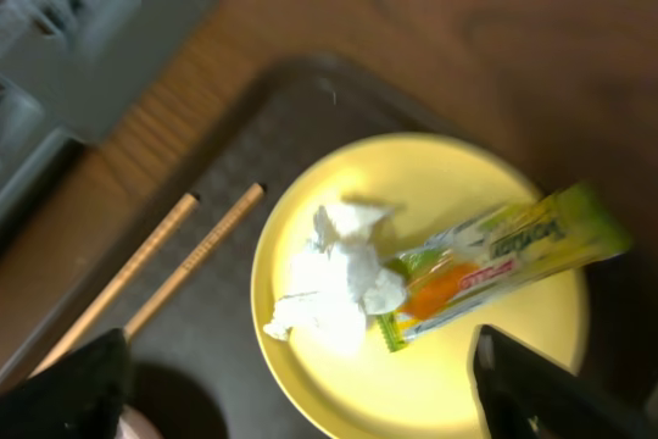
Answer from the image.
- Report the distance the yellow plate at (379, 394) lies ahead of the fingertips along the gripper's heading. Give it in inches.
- 3.7 in ahead.
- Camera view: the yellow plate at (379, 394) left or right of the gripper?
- I'd say right.
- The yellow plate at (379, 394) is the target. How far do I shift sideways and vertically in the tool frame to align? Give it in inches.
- Shift 1.9 in to the right and 4.6 in down.
